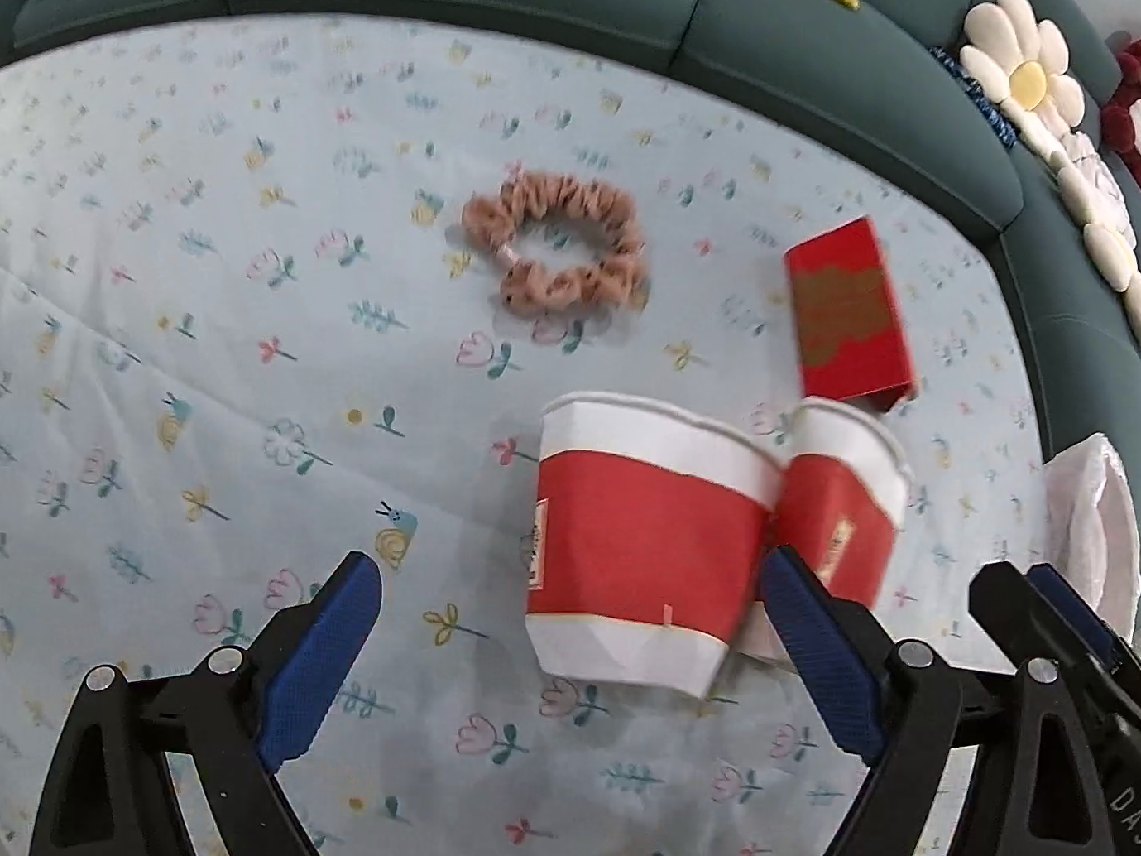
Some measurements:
Query: What's the grasp width for the small brownish scrunchie?
A. 3.7 centimeters
B. 12.4 centimeters
C. 6.7 centimeters
D. 22.7 centimeters
Result: C
Query: From the camera, how far is the small brownish scrunchie?
A. 13.4 centimeters
B. 30.8 centimeters
C. 8.9 centimeters
D. 20.3 centimeters
Result: D
Query: So how far away from us is the squashed red-and-white paper cup at pixel 654,498 in this picture?
A. 1.5 centimeters
B. 6.9 centimeters
C. 14.6 centimeters
D. 3.2 centimeters
Result: C
Query: please estimate depth for the red packet at pixel 847,319
A. 7.4 centimeters
B. 12.4 centimeters
C. 20.7 centimeters
Result: C
